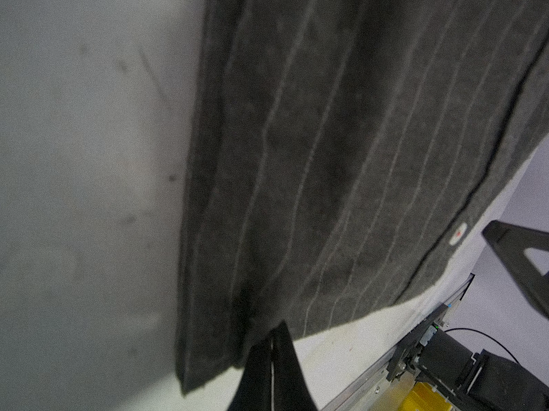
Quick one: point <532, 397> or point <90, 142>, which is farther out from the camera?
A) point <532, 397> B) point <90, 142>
A

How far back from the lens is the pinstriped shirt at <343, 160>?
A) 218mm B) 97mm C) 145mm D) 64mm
D

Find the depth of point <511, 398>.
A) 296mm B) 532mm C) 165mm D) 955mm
A

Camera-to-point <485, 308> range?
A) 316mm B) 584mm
B

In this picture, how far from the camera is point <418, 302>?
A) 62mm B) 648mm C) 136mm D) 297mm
D

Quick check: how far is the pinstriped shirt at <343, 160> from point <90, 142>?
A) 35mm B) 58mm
B

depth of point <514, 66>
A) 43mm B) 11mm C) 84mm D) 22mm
C

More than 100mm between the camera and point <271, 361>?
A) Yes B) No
B

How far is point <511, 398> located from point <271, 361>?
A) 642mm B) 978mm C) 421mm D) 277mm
C

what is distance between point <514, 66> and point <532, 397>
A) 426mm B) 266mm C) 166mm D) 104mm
A

